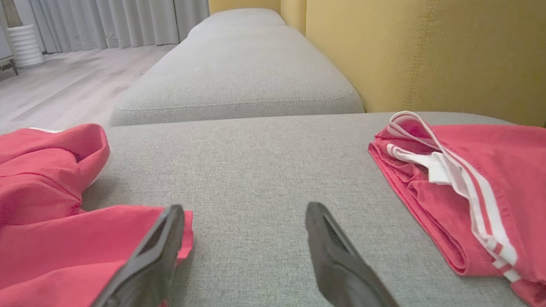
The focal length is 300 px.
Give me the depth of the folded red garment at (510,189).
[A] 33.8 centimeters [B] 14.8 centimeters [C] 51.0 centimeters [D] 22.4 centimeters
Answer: D
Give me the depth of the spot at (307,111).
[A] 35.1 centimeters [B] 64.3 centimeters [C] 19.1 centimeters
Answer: B
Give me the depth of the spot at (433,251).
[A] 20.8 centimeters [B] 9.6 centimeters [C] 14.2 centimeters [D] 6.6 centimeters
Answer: A
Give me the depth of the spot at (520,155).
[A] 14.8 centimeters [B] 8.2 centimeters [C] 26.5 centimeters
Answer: C
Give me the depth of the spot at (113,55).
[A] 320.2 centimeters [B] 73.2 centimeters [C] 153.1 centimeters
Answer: A
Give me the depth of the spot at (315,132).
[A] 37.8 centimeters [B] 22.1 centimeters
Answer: A
